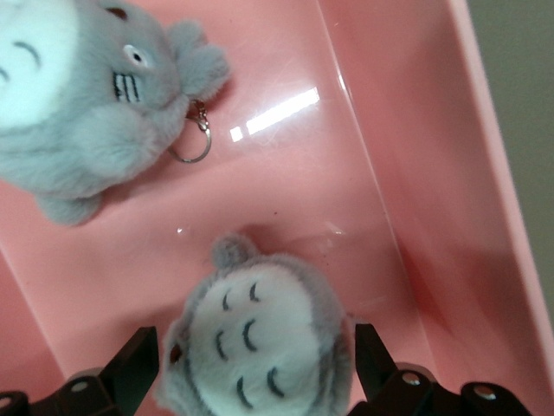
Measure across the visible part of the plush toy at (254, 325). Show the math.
Physical size ~ 8.2 cm
Endpoints: (171, 325), (346, 325)
Apparent size = 346 - 171 = 175 px
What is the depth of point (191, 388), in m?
0.14
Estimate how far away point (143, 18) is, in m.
0.14
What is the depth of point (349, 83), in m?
0.17
